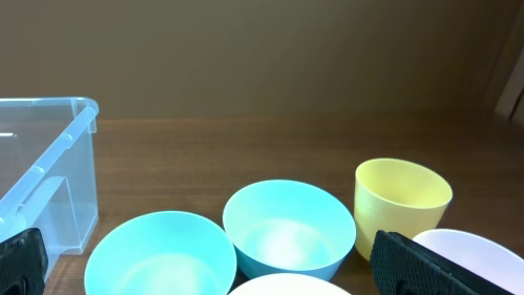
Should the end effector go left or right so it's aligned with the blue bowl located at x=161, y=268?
Left.
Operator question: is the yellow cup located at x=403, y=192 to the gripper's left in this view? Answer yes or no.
No.
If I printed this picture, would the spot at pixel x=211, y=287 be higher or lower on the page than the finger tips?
Lower.
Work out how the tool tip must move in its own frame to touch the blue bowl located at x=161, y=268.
Left: 54 millimeters, then down: 185 millimeters, then forward: 160 millimeters.
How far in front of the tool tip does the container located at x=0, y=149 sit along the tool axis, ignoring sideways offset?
Roughly 238 millimeters.
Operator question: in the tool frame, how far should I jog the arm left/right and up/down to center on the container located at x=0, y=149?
Left: 230 millimeters, then down: 104 millimeters.
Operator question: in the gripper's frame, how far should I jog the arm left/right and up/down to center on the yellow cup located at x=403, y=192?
Right: 185 millimeters, then down: 134 millimeters.
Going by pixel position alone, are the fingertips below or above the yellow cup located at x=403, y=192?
Below.
